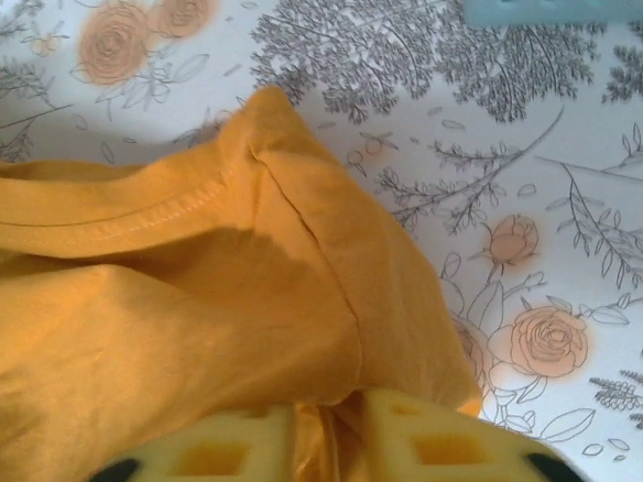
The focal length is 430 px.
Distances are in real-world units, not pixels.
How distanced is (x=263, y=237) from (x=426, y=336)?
0.058 meters

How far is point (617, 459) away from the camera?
0.148 metres

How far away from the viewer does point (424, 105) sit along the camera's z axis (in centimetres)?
17.8

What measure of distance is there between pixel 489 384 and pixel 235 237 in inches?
4.31

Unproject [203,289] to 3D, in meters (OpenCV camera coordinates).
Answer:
(-0.041, 0.017, 0.150)

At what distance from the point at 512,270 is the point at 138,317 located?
0.434 feet

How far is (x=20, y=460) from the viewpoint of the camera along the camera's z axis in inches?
5.11

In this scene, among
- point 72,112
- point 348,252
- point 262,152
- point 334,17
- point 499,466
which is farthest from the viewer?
point 72,112

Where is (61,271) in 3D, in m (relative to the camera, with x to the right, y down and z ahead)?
(-0.091, 0.011, 0.150)

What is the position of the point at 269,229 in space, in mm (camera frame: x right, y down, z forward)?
(-16, -4, 134)

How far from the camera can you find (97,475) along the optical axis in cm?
6.0

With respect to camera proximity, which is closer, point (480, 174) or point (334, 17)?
point (480, 174)

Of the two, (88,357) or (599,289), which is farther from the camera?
(599,289)

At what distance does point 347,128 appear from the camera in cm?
18.5

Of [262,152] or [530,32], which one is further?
[530,32]

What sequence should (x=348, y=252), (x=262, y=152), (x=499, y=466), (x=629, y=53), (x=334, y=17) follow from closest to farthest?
(x=499, y=466)
(x=348, y=252)
(x=262, y=152)
(x=629, y=53)
(x=334, y=17)

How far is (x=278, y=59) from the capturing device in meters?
0.196

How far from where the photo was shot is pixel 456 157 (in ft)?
0.565

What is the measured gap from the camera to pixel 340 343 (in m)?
0.093

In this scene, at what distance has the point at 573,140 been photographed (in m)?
0.162

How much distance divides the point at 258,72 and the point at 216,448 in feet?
0.556

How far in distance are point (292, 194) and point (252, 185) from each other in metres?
0.023

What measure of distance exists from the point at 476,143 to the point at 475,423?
12.6 centimetres
